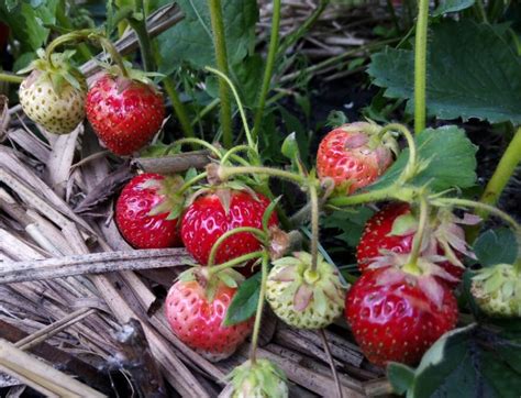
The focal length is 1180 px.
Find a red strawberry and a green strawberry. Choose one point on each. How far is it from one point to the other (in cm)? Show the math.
Red strawberry: pixel (398, 314), depth ≈ 30.8 cm
Green strawberry: pixel (54, 94), depth ≈ 38.5 cm
Gap in the image plane ≈ 12.2 cm
Depth gap = 38.5 - 30.8 = 7.7 cm
Straight-line distance = √(gap in the image plane² + depth gap²) = √(12.2² + 7.7²) = 14.4 cm
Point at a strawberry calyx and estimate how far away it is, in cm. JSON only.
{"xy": [309, 282], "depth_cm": 31.9}
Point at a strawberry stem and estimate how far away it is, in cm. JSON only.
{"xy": [259, 308], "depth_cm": 32.3}
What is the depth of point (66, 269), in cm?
36.8
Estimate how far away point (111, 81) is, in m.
0.38
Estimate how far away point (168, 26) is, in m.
0.44
